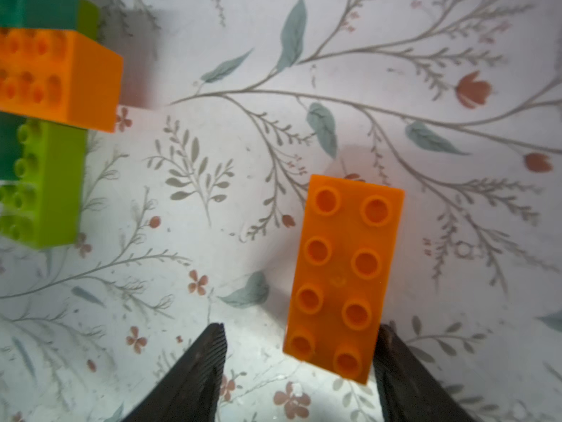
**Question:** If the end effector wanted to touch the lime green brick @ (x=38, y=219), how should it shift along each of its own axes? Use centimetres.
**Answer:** It's 13.9 cm left, 2.4 cm up and 4.6 cm forward.

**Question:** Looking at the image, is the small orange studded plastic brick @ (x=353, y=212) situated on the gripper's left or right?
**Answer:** Looks like right.

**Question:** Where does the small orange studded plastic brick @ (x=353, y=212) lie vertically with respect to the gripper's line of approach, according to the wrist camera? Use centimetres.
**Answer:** 5.1 cm up in the wrist view.

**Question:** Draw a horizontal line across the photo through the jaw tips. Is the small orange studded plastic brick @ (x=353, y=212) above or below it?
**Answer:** In the photo, the small orange studded plastic brick @ (x=353, y=212) is above the jaw tips.

